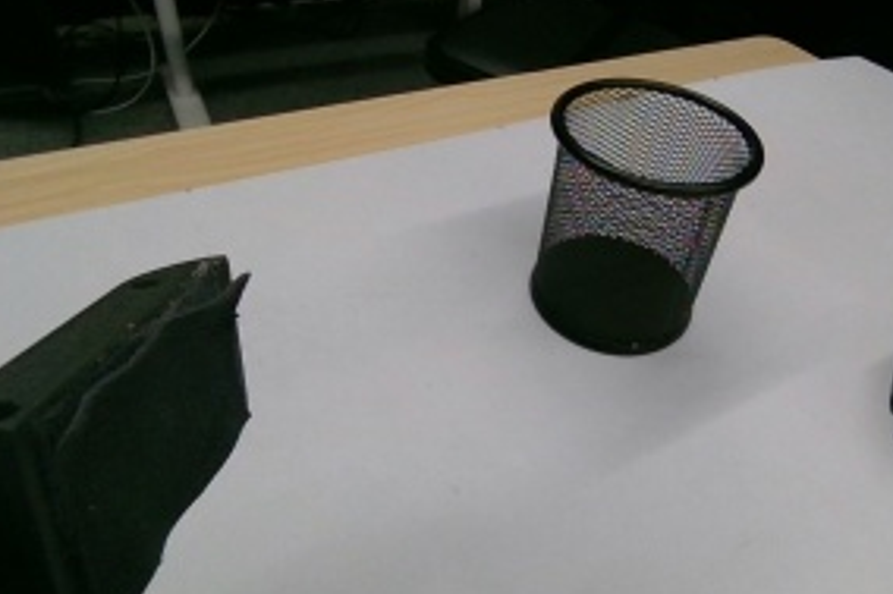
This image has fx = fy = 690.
What's the real length of the cup at (661, 155), longest dimension? [centimetres] -> approximately 12.6 cm
To grasp the cup at (661, 155), what opening width is needed? [centimetres] -> approximately 7.3 cm
The cup at (661, 155) — depth? [centimetres] -> approximately 33.3 cm
